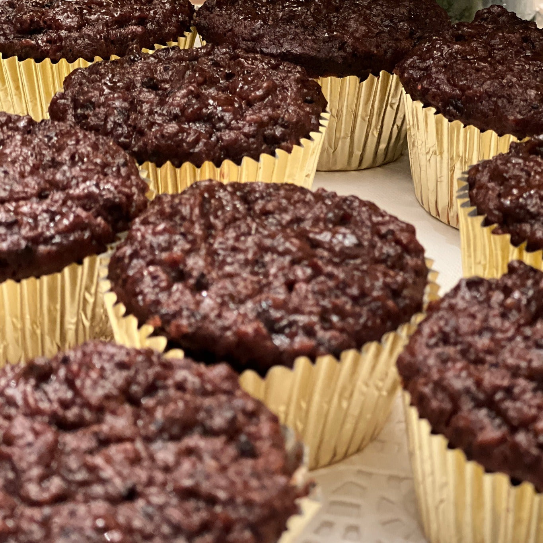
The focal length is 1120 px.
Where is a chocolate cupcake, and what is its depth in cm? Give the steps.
Location: (272, 287)
Edge pixels: (114, 252), (409, 320)
Span in pixels = sqrt((409 - 114)**2 + (320 - 252)**2) = 303 px
Physical span ~ 6.4 cm
Distance from the camera = focal length * physical span / span in pixels = 1120 * 6.4 / 303 = 23.7 cm
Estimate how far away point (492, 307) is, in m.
0.23
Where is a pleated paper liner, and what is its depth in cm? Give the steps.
Location: (309, 387)
Edge pixels: (114, 333), (391, 403)
Span in pixels = sqrt((391 - 114)**2 + (403 - 333)**2) = 286 px
Physical span ~ 6.1 cm
Distance from the camera = focal length * physical span / span in pixels = 1120 * 6.1 / 286 = 23.9 cm
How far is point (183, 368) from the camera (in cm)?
21.2
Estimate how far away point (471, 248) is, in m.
0.28
